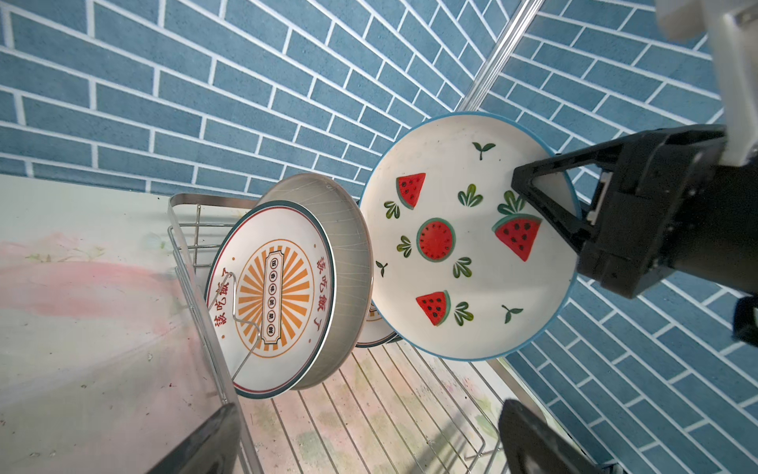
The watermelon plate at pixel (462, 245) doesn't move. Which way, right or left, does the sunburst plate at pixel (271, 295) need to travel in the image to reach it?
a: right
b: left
a: right
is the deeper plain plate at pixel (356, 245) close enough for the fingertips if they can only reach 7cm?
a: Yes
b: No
b: No
